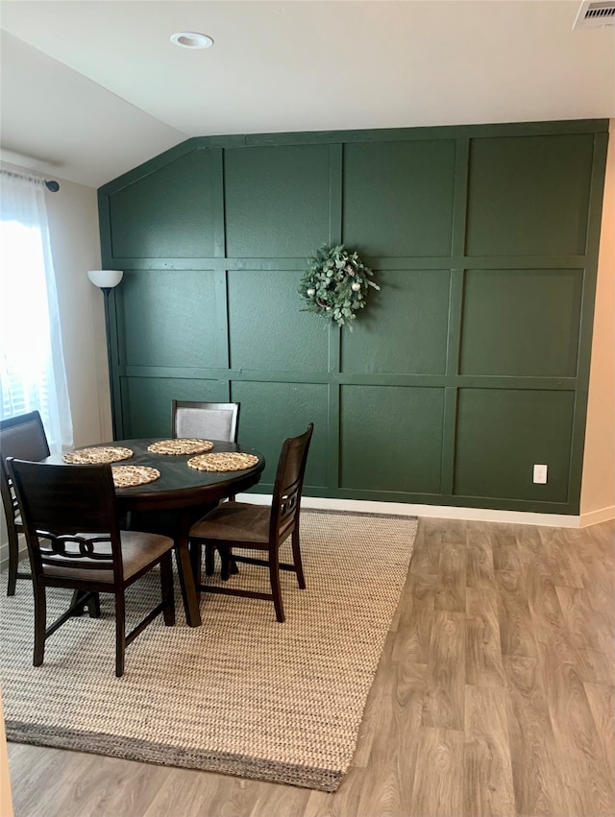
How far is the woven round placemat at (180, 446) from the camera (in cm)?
325.5
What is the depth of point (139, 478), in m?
2.689
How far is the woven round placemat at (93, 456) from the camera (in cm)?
306.8
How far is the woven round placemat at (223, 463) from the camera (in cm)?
293.5
